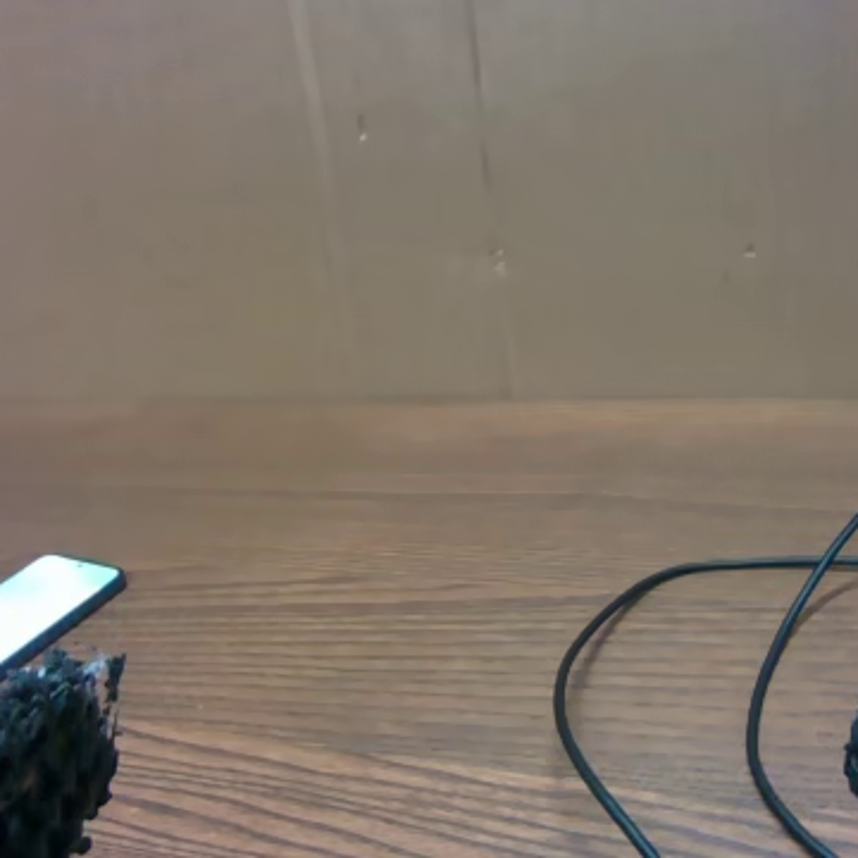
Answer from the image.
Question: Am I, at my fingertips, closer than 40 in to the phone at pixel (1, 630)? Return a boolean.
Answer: True

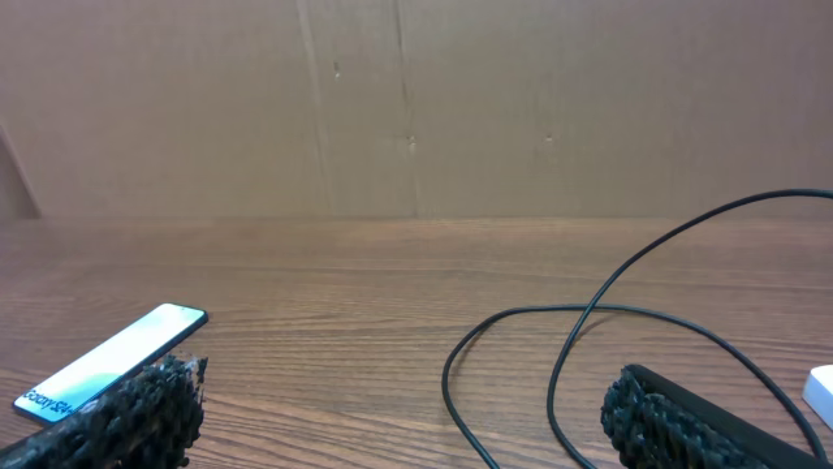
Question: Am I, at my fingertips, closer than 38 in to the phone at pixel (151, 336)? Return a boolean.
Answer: True

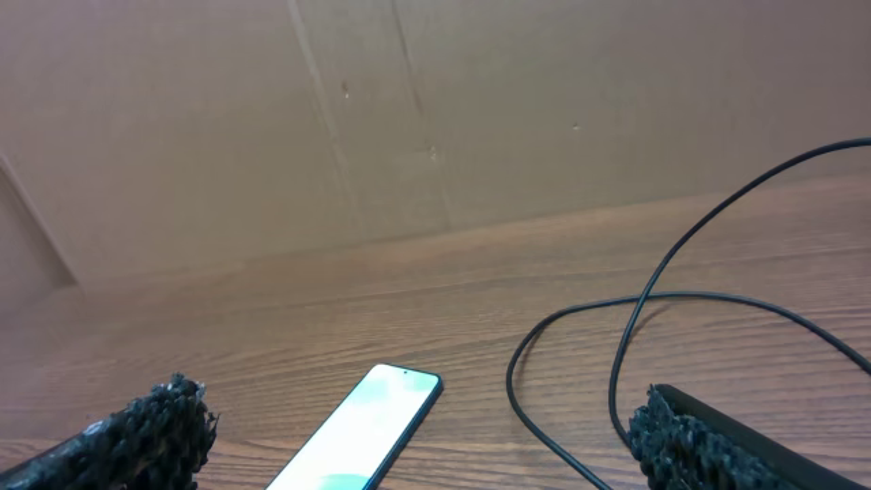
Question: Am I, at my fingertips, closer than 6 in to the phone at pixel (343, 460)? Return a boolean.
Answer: False

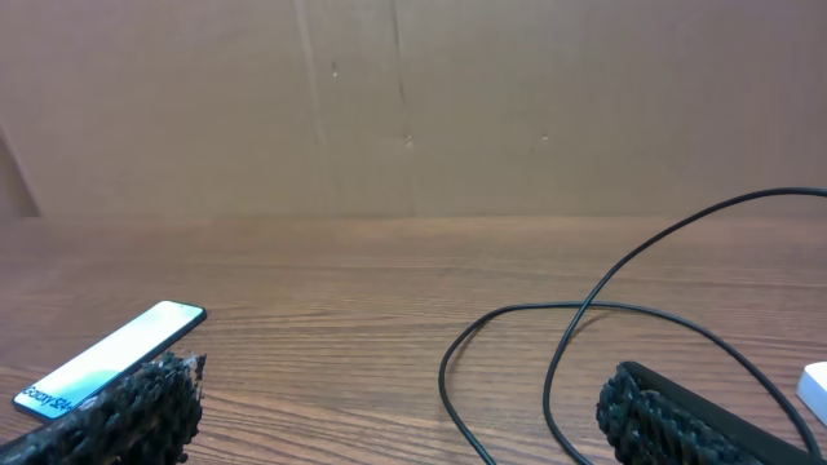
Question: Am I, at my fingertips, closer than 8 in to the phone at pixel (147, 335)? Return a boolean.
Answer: False

